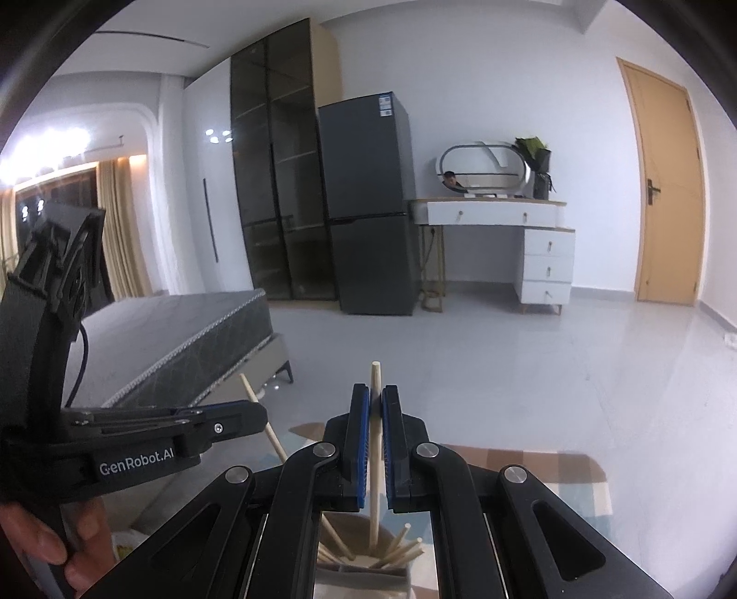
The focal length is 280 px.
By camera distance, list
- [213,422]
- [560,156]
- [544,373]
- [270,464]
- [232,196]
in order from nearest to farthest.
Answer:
[213,422] < [270,464] < [544,373] < [560,156] < [232,196]

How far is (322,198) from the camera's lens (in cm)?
172.0

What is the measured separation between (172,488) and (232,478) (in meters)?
1.017

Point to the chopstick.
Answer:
[375,443]

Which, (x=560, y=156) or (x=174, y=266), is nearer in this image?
(x=560, y=156)

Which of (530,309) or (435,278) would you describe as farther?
(435,278)

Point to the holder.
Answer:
[363, 572]

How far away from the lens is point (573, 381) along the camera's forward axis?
1.011 meters

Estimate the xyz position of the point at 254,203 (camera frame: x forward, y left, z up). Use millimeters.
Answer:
(1874, 916, 878)

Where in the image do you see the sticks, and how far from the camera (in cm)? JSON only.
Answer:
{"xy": [396, 551], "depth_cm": 15.7}

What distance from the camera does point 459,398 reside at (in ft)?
3.457

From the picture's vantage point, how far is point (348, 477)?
0.232 ft

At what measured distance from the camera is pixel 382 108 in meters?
1.290

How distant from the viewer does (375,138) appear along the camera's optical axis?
1.378 m

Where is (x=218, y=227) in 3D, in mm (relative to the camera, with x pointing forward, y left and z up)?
(2069, 1345, 786)

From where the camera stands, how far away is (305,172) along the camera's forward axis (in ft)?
5.480

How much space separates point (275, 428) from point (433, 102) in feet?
7.338

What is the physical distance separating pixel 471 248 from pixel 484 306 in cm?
47.9

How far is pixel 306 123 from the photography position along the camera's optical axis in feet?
4.967

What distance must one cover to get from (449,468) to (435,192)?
211.6cm
